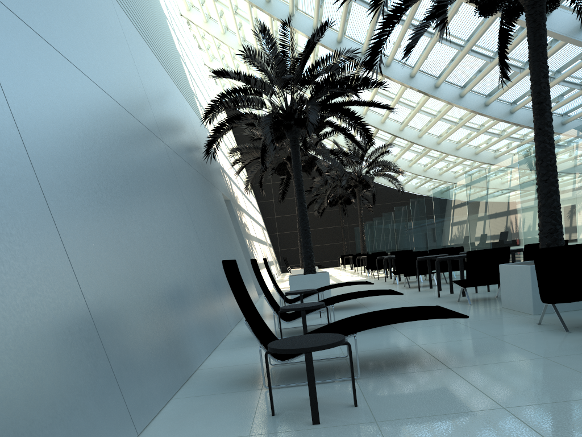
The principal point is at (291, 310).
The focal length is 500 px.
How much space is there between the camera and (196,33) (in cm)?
2645

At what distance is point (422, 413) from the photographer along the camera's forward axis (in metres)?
3.24

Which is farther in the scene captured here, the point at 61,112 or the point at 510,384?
the point at 61,112

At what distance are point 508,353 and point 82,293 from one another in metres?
3.69

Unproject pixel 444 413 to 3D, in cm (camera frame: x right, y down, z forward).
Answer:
(99, 66, 320)

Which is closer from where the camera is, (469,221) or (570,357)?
(570,357)

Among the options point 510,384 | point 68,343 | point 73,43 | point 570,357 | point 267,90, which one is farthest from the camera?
point 267,90

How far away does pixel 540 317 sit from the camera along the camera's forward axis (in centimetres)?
571

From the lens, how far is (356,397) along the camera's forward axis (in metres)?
3.54

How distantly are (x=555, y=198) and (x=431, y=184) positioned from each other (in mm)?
30386

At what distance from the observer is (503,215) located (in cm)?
1106

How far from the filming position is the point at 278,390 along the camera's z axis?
425 cm

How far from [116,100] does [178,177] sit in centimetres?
240

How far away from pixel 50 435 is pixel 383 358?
10.8ft

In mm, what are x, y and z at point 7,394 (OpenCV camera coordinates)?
(-1289, 381, 2255)

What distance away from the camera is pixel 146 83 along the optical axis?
8438mm

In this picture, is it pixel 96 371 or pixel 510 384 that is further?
pixel 510 384

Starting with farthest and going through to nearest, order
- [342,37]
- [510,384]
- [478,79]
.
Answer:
[342,37]
[478,79]
[510,384]

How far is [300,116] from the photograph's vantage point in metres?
12.1

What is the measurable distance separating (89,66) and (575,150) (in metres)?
7.32

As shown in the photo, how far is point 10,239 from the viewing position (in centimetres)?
271

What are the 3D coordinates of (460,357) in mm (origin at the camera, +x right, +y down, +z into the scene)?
(1583, 438, 4640)

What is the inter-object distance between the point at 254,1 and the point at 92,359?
18.2 metres
